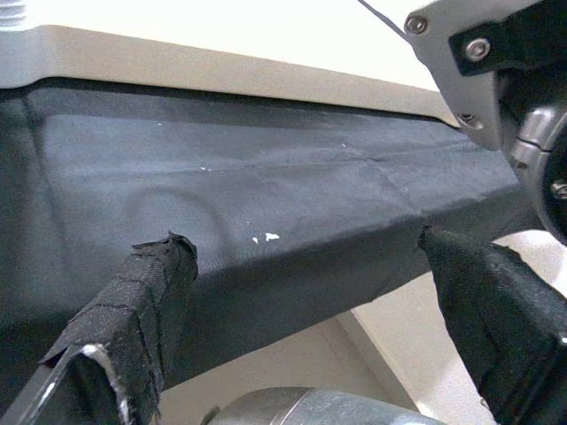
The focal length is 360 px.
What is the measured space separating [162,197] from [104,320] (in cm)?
14.5

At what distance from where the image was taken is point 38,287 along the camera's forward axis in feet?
0.457

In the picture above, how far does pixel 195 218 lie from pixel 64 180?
68 millimetres

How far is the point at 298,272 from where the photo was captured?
219mm

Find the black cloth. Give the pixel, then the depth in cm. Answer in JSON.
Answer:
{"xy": [266, 195], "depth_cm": 23.4}

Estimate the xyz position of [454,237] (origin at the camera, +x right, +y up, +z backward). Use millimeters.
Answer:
(43, -7, -92)

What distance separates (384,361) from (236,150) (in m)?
0.909

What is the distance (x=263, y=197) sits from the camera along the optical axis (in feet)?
0.761

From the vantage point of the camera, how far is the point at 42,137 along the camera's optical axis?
0.198 metres

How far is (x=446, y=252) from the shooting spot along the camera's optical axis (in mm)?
91

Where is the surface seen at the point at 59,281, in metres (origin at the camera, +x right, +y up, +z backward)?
(-0.091, -0.028, -0.144)

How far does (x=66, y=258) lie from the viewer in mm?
152

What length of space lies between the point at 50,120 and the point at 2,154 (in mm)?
38

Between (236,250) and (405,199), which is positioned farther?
(405,199)

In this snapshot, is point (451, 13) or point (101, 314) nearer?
point (101, 314)

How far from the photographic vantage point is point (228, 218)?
0.206m

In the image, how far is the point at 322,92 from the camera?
0.341 metres
